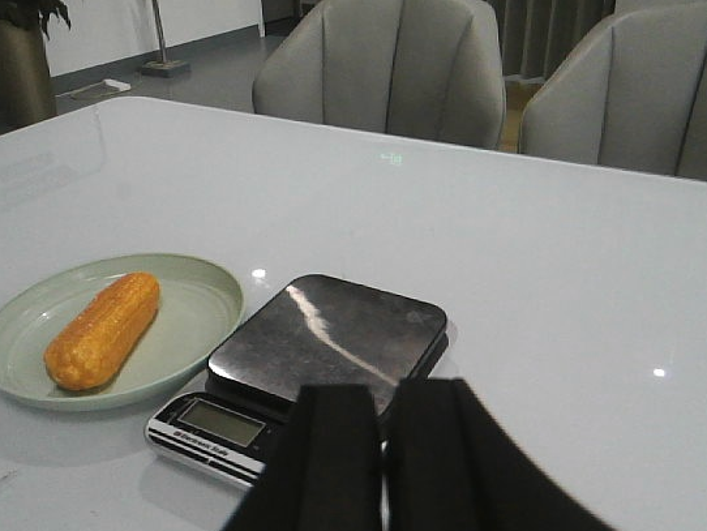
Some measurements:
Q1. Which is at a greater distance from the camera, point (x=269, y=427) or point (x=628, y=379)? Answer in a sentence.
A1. Point (x=628, y=379) sits farther back.

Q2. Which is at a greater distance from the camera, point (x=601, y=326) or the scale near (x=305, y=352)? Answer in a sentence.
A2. Point (x=601, y=326) sits farther back.

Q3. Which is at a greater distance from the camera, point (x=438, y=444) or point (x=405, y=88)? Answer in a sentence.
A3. Point (x=405, y=88) sits farther back.

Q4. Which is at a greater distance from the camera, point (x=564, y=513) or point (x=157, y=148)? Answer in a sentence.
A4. Point (x=157, y=148) sits farther back.

